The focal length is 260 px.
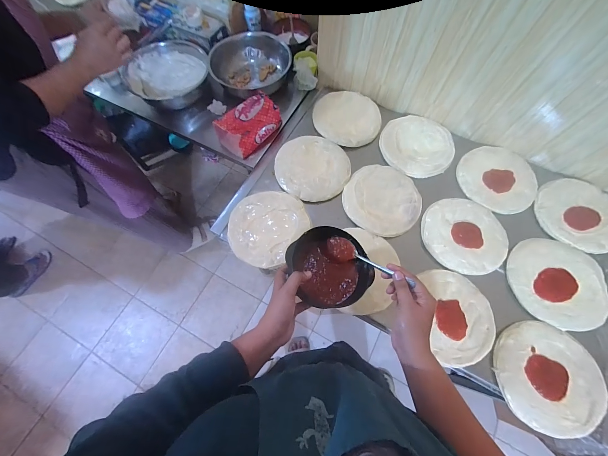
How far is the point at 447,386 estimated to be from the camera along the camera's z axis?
1.147 feet

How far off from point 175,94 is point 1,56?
41.1cm

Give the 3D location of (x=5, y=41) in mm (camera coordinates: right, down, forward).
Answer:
(-588, -368, 508)

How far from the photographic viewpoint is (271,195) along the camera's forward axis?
680 millimetres

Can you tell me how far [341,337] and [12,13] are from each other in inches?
57.42

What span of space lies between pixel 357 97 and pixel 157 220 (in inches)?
45.97

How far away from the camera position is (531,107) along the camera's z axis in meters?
0.632

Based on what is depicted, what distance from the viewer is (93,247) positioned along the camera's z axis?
1451mm

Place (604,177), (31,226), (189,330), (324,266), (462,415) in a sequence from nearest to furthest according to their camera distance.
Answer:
(462,415) < (324,266) < (604,177) < (189,330) < (31,226)

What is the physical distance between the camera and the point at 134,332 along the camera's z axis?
1.336 meters

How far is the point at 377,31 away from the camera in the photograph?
65.4 cm

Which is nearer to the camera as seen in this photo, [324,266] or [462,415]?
[462,415]

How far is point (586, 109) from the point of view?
1.910 feet

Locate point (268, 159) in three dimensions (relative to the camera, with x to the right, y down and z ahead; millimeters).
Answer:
(-104, -203, 760)

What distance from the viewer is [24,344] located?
1327 mm

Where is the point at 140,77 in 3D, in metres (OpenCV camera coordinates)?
(-0.562, -0.517, 0.886)

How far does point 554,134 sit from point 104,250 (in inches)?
76.15

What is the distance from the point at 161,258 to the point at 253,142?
1.024 metres

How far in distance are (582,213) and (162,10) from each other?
57.94 inches

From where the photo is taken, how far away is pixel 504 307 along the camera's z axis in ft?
1.971

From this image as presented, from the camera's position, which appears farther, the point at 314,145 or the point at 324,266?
the point at 314,145

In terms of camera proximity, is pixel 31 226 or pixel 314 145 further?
pixel 31 226

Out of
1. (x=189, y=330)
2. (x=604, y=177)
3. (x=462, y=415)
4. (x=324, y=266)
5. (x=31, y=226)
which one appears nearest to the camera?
(x=462, y=415)
